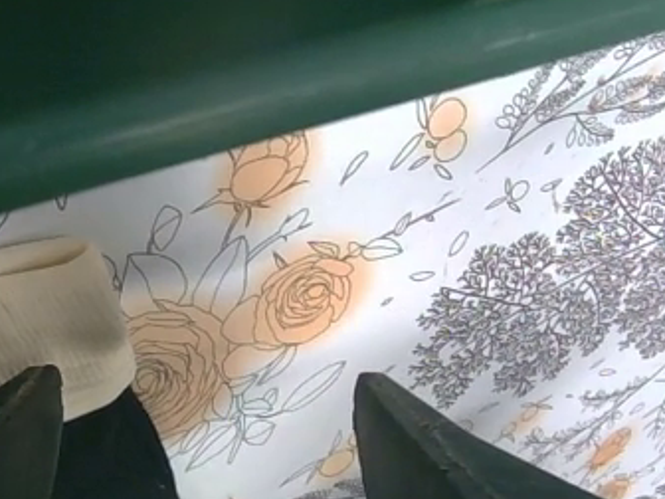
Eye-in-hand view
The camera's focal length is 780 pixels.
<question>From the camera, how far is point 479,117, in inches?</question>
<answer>about 7.3in</answer>
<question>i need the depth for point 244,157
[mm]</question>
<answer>about 156mm</answer>
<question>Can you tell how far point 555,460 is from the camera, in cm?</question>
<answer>about 30.1cm</answer>
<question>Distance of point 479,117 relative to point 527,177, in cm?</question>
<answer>about 2.7cm</answer>
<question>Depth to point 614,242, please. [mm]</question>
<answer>about 241mm</answer>
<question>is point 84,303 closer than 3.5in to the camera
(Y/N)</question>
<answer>N</answer>
